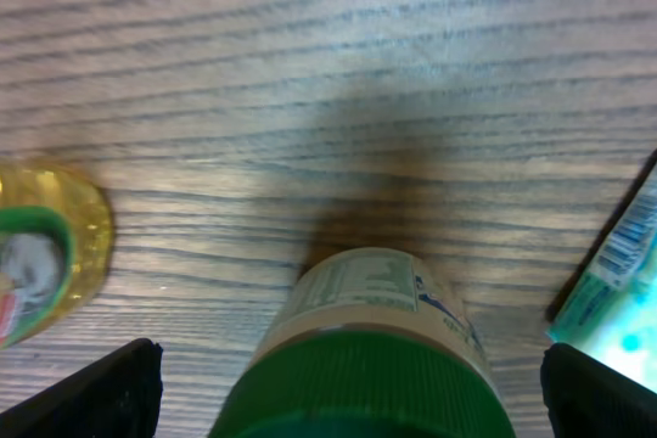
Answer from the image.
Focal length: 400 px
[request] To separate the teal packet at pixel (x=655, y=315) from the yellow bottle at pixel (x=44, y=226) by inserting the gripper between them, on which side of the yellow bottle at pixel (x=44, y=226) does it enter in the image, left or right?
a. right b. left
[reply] a
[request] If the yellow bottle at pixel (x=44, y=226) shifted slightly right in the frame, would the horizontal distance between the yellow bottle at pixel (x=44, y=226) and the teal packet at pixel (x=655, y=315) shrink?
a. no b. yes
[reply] b
